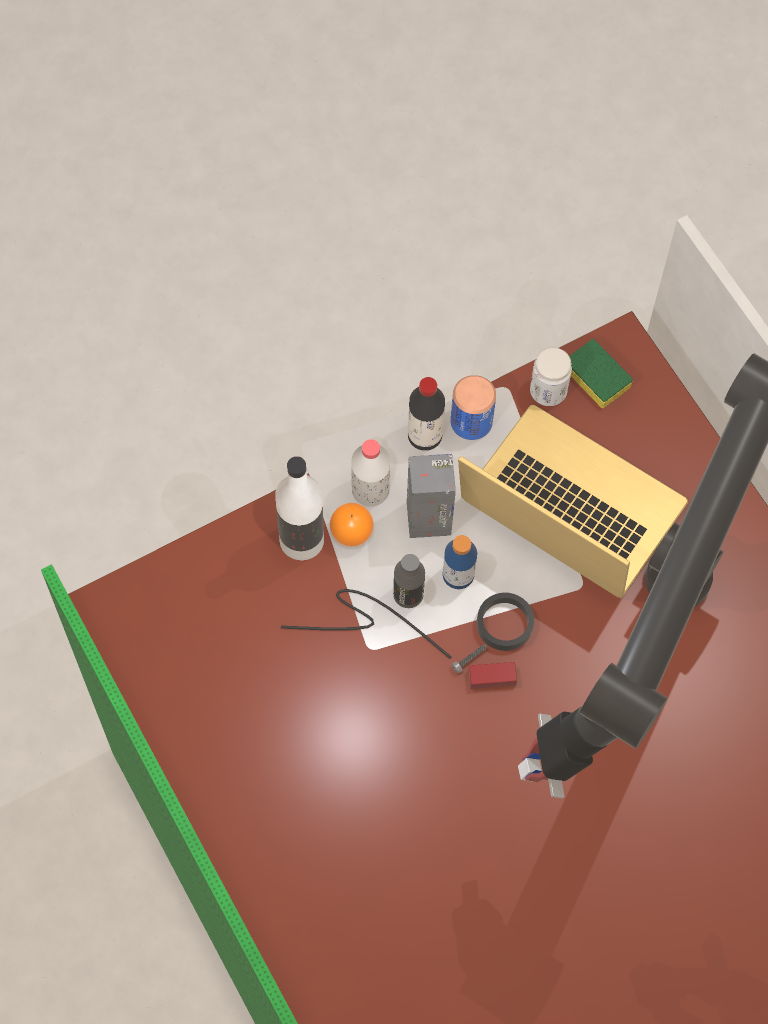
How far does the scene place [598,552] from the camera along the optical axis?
3218mm

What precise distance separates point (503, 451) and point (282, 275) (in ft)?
4.457

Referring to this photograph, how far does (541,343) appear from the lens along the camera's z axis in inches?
181.65

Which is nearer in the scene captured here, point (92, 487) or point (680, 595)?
point (680, 595)

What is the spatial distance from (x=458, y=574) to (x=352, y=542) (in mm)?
190

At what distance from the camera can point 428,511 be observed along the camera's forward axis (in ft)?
10.901

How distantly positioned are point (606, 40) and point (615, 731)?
8.663 ft

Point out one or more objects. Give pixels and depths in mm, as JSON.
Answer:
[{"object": "can", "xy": [473, 407], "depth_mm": 3400}, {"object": "bottle", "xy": [426, 415], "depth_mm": 3366}]

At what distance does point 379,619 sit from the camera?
132.35 inches

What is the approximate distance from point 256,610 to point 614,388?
739mm

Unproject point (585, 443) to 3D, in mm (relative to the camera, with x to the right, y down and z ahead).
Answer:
(350, -119, 3484)

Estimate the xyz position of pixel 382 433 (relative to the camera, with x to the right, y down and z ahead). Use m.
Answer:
(-0.003, -0.137, 3.501)

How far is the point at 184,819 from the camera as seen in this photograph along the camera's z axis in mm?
3101

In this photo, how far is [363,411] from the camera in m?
4.539

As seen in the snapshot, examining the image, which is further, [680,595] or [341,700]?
[341,700]

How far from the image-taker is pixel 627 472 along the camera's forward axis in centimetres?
346.2

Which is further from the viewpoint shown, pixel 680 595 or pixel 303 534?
pixel 303 534

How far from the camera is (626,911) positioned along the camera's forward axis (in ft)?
10.394
